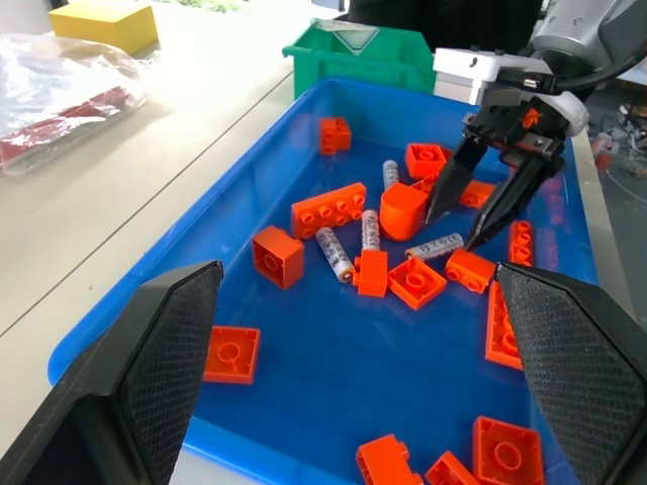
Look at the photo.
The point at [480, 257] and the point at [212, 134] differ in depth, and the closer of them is the point at [480, 257].
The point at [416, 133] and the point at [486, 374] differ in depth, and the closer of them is the point at [486, 374].
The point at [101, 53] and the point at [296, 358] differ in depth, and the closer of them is the point at [296, 358].
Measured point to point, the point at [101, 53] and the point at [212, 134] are 19.1 cm apart.
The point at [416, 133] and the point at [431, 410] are 26.5 cm apart.
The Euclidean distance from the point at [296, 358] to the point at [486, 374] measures 11.0 cm.
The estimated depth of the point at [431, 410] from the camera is 21.2 cm.
